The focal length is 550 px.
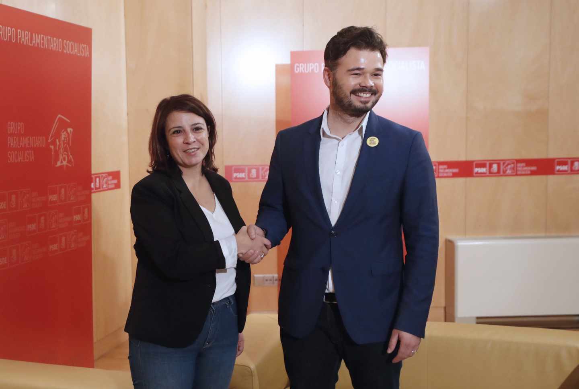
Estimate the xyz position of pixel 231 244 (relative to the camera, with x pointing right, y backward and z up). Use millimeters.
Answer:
(-207, -1942, -180)

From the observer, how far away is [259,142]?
5.18 meters

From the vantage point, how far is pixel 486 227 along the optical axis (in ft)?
17.0

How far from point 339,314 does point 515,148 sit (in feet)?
12.4

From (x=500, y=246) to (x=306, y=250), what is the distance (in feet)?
11.2

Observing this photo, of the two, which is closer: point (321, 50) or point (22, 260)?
point (22, 260)

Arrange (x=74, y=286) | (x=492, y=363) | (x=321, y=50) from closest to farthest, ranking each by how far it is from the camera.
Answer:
(x=492, y=363), (x=74, y=286), (x=321, y=50)

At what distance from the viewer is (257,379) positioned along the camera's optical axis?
8.40ft

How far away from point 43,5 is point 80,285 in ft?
6.20

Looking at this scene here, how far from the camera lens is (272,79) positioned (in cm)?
514

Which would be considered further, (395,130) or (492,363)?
(492,363)

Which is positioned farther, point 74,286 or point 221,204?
point 74,286

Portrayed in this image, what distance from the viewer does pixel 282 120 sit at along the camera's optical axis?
5.18 meters

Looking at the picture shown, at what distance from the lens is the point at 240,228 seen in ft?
6.92

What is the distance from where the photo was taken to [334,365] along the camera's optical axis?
2.02 metres

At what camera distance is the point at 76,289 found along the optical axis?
3115mm

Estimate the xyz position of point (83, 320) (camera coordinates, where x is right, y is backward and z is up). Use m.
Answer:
(-1.19, -3.16, -0.73)

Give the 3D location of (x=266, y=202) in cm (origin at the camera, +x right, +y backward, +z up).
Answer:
(-9, -224, -3)

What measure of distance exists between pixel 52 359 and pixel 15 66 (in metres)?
1.53

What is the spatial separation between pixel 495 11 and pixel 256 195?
2.78 metres

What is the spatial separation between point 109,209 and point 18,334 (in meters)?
1.96

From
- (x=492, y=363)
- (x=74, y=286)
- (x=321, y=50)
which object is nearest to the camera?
(x=492, y=363)

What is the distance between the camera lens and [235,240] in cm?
197
